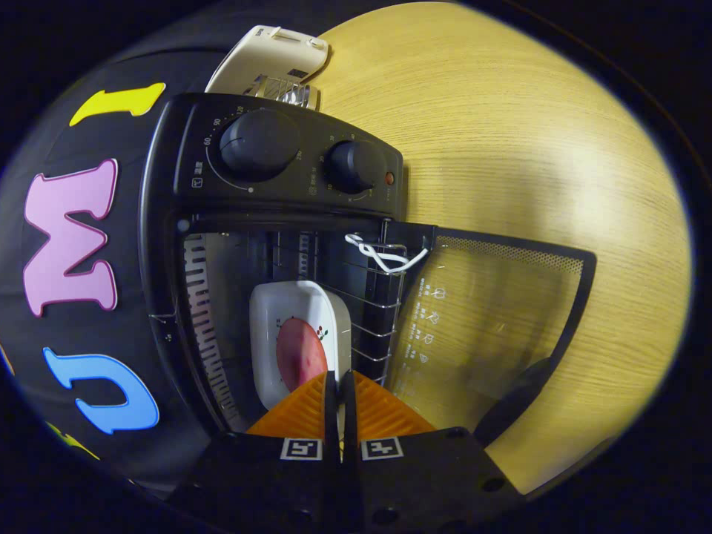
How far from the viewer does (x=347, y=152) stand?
129mm

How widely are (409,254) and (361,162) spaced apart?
3.28 inches

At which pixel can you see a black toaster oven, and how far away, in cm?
(277, 222), 11.9 cm

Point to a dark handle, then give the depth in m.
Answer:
(514, 400), 0.153 m

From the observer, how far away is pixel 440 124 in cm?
17.8

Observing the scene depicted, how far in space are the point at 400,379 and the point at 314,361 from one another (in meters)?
0.13

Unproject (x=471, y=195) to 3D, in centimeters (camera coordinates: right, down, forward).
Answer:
(9.5, -6.8, 17.7)

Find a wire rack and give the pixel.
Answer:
(373, 304)

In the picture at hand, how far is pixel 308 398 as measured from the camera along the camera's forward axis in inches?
4.22

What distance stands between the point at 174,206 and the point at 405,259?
0.472ft

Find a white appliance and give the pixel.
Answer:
(269,63)

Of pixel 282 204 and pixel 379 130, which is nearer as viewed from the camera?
pixel 282 204

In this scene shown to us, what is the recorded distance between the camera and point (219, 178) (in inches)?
3.36

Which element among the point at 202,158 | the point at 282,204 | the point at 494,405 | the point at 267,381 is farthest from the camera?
the point at 267,381

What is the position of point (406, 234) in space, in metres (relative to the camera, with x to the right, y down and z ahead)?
(0.038, -0.028, 0.178)

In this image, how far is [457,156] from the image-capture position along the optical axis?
176 mm

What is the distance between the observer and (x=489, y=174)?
16.2cm

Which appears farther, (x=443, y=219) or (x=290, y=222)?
(x=443, y=219)

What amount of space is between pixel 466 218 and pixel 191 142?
19.5 centimetres

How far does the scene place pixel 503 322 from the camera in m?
0.17

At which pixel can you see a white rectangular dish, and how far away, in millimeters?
(299,341), 189 millimeters

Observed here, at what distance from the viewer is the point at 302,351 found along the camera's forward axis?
0.610 feet
